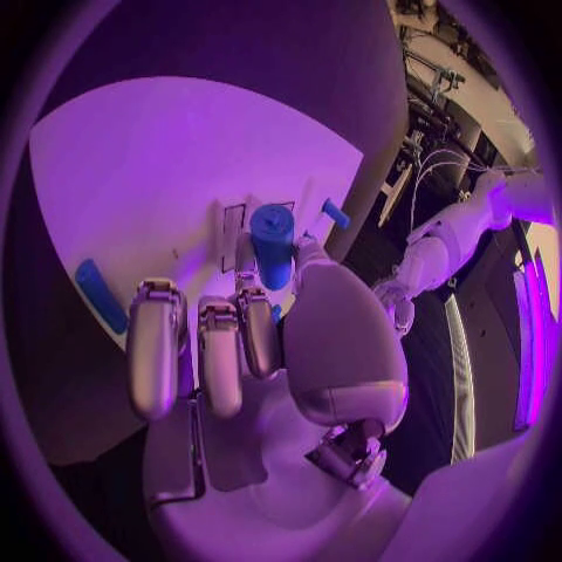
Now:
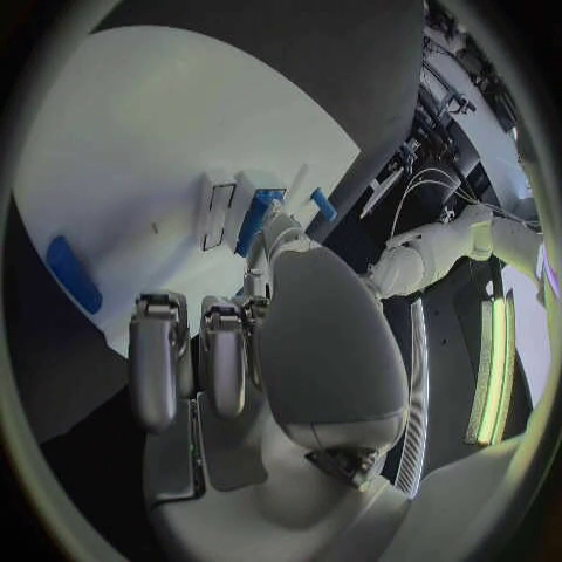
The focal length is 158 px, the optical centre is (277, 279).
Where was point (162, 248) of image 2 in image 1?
[183, 273]
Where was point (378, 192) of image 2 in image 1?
[392, 196]
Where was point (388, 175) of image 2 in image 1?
[398, 175]
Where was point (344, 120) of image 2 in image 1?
[340, 126]
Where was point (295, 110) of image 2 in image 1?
[290, 128]
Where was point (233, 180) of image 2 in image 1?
[242, 201]
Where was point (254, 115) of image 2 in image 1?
[253, 139]
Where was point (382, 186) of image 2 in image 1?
[395, 189]
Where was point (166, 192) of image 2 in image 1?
[183, 219]
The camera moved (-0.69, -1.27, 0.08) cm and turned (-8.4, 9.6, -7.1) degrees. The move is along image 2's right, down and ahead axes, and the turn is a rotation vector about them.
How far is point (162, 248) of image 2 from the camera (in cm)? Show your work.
Match in image 1: (183, 273)
Lens distortion: too large to triangulate
Depth: about 10.5 cm
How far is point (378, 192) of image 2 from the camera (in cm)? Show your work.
Match in image 1: (392, 196)
Lens distortion: too large to triangulate
Depth: about 117.4 cm
